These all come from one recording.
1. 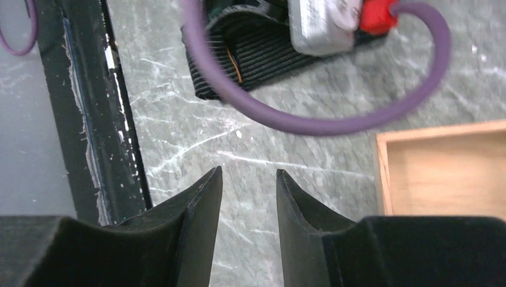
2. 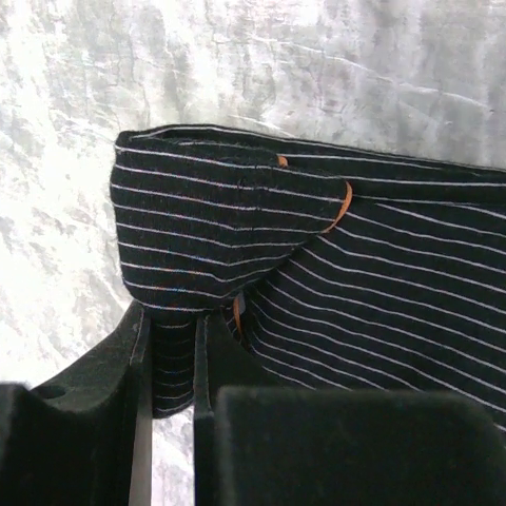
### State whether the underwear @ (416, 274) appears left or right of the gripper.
Right.

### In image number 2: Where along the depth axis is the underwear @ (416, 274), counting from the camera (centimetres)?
About 12.7cm.

